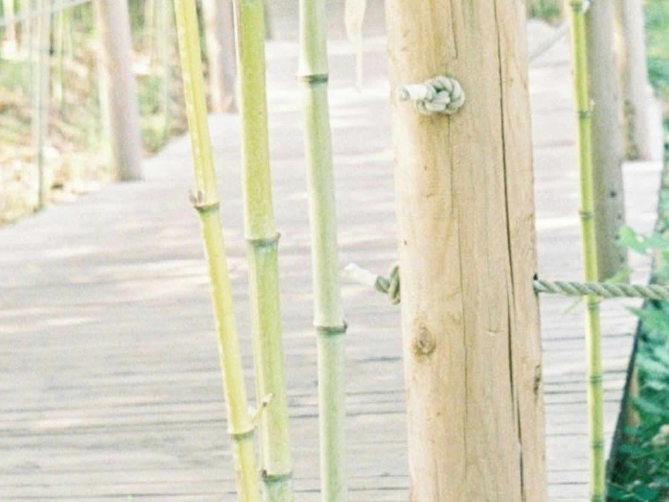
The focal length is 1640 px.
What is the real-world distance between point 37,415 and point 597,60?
1335mm

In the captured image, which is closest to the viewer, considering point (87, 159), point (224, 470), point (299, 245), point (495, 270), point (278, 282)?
point (278, 282)

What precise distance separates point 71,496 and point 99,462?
0.44 feet

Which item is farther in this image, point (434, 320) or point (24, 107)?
point (24, 107)

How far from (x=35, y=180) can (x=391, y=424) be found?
3.00m

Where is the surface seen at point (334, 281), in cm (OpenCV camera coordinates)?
(0, 2, 120)

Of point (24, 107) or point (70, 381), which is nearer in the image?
point (70, 381)

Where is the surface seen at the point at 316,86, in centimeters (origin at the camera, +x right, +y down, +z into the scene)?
(-1, -12, 118)

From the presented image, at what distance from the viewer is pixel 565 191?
3.96 m

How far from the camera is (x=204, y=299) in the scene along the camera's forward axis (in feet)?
10.9

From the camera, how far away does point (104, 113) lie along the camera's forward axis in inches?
203

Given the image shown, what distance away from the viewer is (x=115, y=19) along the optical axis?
4627 mm

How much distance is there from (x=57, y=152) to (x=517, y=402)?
214 inches

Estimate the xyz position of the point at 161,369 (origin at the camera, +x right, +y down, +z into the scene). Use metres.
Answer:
(-0.29, 0.20, 2.80)

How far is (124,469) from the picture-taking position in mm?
2308

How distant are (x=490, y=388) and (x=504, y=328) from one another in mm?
55

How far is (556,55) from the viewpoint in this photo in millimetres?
6300

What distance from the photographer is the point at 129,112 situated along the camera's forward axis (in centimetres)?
485

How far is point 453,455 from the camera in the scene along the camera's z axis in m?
1.47

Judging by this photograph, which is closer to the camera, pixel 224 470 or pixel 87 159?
pixel 224 470

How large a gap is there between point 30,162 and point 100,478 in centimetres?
429

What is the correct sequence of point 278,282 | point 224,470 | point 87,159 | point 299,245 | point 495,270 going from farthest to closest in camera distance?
1. point 87,159
2. point 299,245
3. point 224,470
4. point 495,270
5. point 278,282

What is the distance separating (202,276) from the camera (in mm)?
3502
